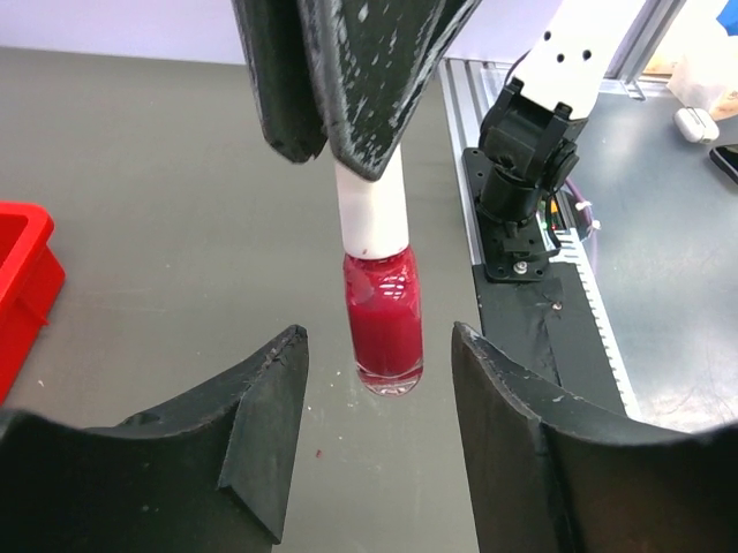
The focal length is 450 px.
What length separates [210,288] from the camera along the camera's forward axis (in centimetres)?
42.3

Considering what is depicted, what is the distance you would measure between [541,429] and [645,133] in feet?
2.290

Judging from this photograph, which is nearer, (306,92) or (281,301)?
(306,92)

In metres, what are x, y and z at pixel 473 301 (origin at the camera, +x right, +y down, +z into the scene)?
(0.097, 0.024, 0.443)

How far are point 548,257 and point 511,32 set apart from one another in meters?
0.397

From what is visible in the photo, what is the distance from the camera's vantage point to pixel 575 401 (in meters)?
0.086

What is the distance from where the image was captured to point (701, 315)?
455 mm

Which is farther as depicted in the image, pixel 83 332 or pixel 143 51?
pixel 143 51

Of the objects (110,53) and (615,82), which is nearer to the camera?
(110,53)

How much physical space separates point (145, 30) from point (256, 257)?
419 millimetres

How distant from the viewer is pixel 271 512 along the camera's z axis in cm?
10.4

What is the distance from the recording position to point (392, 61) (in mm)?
82

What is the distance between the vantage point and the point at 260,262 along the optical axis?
446mm

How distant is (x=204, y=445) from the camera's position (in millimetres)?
66

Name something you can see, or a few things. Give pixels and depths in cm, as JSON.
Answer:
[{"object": "polish bottle", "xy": [383, 328], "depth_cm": 10.9}]

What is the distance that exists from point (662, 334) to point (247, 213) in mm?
438

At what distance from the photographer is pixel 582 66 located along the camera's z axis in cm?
35.0

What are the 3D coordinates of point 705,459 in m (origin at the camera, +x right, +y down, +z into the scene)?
(0.027, 0.015, 0.036)
